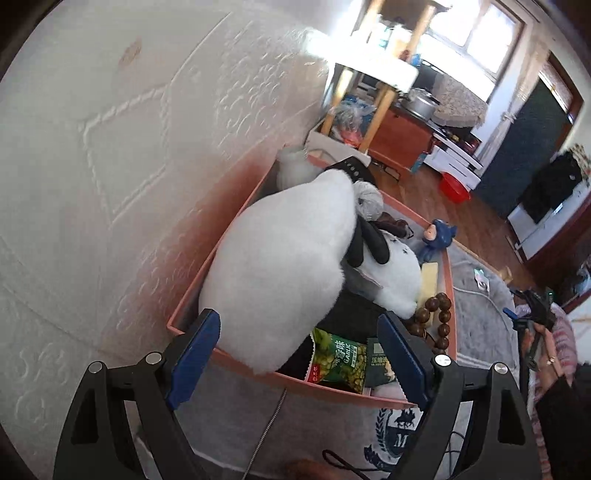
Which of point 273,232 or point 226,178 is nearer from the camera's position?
point 273,232

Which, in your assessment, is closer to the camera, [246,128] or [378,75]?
[246,128]

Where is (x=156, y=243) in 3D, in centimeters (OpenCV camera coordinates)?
(-10.9, -0.4, 15.5)

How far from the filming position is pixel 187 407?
20.4 cm

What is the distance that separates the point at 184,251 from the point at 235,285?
0.10m

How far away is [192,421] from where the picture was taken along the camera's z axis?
0.634ft

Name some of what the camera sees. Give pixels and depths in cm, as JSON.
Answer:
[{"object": "large white plush toy", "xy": [280, 254], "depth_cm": 14.8}, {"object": "green snack packet", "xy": [336, 362], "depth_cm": 18.8}, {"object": "blue figurine", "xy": [436, 236], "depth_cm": 32.3}, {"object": "grey yarn ball", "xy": [369, 199], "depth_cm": 30.3}, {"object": "salmon-pink box", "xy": [191, 294], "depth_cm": 17.1}]

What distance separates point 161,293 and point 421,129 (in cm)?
150.6

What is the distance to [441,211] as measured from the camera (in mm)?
1455

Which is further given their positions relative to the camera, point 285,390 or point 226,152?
point 285,390

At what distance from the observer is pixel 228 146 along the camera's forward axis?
20.4cm

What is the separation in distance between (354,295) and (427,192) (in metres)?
1.69

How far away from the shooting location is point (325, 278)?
139 mm

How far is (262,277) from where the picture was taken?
0.472 feet

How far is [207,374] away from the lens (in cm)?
23.7

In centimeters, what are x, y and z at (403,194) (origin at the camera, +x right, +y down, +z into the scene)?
(73.4, -37.3, 138.9)

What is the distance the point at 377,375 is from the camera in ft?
0.64
